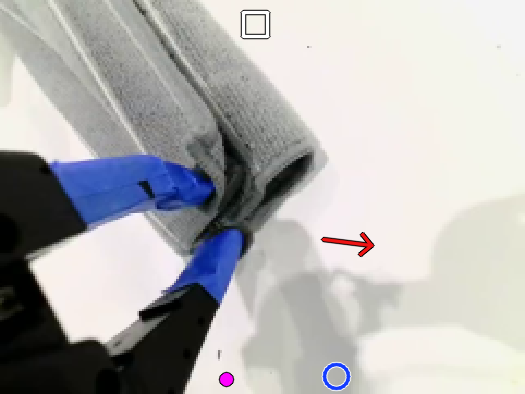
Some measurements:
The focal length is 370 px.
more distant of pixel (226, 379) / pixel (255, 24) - pixel (226, 379)
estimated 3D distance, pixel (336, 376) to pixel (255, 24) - 15 cm
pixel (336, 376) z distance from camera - 15 cm
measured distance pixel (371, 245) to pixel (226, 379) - 10 cm
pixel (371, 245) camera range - 14 cm
